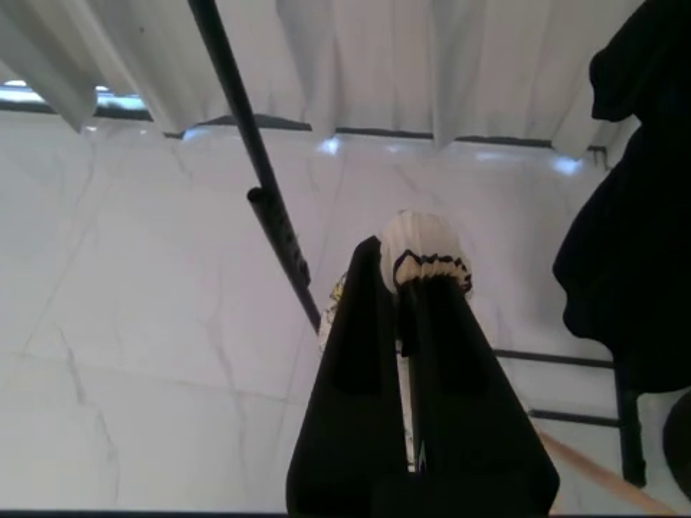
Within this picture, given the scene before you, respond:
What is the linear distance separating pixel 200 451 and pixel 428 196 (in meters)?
0.947

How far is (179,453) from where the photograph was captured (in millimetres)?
1149

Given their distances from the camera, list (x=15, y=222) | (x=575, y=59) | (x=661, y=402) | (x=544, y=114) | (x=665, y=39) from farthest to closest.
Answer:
(x=15, y=222) > (x=544, y=114) > (x=575, y=59) > (x=661, y=402) > (x=665, y=39)

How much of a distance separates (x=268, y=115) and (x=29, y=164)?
2.863 ft

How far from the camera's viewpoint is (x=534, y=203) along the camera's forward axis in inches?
54.65

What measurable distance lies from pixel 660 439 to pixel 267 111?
145.9 centimetres

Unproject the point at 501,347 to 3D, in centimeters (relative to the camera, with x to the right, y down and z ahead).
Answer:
(40.2, 22.8, 119.3)

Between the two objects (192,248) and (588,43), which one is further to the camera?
(192,248)

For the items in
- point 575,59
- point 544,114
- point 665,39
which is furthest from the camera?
point 544,114

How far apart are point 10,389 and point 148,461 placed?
0.465 metres

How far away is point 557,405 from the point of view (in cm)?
111.7

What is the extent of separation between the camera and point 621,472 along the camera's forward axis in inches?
40.32

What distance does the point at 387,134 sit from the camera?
1.546 meters

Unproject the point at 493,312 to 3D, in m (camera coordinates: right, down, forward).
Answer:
(0.395, 0.145, 1.243)

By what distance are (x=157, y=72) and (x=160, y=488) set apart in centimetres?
120.2

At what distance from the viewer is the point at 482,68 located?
131.6 centimetres

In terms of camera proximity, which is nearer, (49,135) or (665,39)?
(665,39)

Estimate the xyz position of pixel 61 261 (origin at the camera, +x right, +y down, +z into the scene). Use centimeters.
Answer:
(-88.2, 0.7, 145.9)

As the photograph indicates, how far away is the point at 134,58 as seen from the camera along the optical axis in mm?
1410

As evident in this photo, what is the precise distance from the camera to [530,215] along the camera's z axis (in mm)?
1372

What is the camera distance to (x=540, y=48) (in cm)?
123.2

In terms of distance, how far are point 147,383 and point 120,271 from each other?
1.237 ft

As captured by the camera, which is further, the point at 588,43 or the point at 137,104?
the point at 137,104
